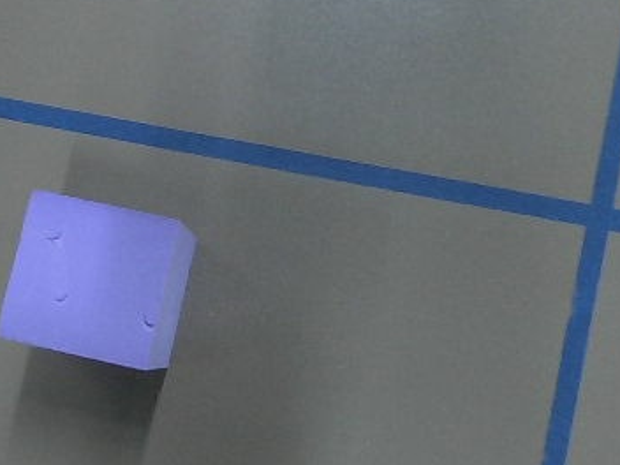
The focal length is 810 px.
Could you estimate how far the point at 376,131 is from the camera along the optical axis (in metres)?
0.381

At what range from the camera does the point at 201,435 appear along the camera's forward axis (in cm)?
36.0

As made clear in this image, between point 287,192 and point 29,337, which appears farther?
point 287,192

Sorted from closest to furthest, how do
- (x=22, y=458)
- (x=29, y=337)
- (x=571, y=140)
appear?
1. (x=29, y=337)
2. (x=22, y=458)
3. (x=571, y=140)

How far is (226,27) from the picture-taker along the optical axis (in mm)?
386

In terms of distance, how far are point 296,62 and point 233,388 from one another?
0.154 m

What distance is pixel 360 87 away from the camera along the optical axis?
1.258 ft

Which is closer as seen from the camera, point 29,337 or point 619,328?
point 29,337

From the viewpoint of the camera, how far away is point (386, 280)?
372 millimetres

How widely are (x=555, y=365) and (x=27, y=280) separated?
0.229 m

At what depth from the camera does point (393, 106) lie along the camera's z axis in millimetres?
383

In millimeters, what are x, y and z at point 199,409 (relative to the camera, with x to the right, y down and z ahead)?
(-50, 80, 362)

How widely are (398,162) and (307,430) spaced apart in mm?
128

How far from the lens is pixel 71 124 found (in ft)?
1.240

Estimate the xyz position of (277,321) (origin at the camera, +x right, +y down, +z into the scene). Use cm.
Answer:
(-1.5, 4.0, 36.8)

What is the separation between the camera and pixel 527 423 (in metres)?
0.365

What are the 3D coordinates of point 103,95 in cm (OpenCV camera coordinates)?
(-9.8, -6.5, 38.0)

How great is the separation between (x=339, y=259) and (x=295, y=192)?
0.037 meters

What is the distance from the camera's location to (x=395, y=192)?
377 mm

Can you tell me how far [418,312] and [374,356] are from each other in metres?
0.028

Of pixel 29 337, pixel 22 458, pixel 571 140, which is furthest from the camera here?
pixel 571 140

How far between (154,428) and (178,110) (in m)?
0.148

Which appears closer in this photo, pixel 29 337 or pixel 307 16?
pixel 29 337
